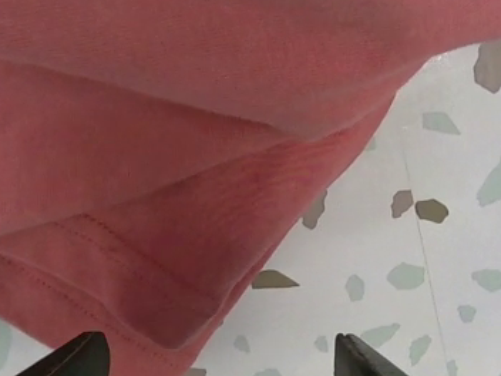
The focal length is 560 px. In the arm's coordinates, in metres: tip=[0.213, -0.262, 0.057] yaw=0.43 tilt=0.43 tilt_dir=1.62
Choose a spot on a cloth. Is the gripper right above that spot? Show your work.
Cloth: pixel (84, 107)
Where the gripper would land: (207, 294)
Offset right in the picture ≈ -0.029 m
Offset up in the picture ≈ 0.059 m
Picture right, in the arm's axes = (cos(yaw), sin(yaw)) = (cos(0.43), sin(0.43)) = (0.909, 0.417)
Picture up, in the arm's axes = (-sin(yaw), cos(yaw)) = (-0.417, 0.909)
Move = offset right × picture right + offset up × picture up = -0.029 × (0.909, 0.417) + 0.059 × (-0.417, 0.909) = (-0.051, 0.042) m
Goal = tip + move = (0.213, -0.262) + (-0.051, 0.042) = (0.162, -0.220) m
Length of the move = √((-0.051)² + 0.042²) = 0.066 m
Lined up (within 0.02 m)? 0.066 ≥ 0.02, so no
